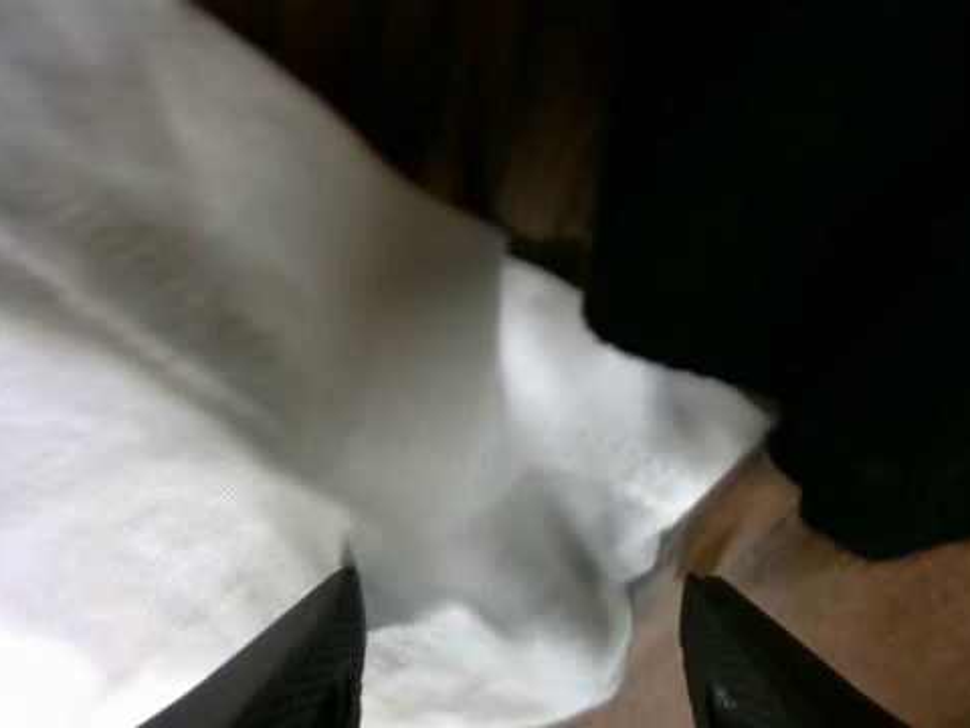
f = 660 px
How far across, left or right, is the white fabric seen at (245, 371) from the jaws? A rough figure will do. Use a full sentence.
Relative to the jaws, the side-to-side position of the white fabric seen at (245, 371) is 4 centimeters left.

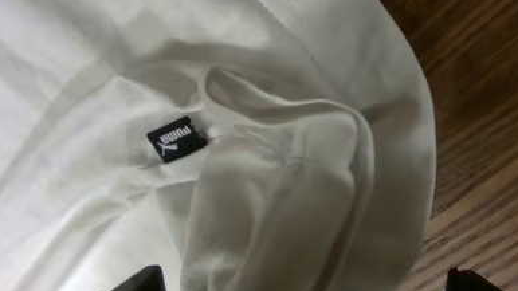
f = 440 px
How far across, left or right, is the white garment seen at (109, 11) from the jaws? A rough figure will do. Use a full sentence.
Relative to the jaws, the side-to-side position of the white garment seen at (109, 11) is 7 centimeters left.

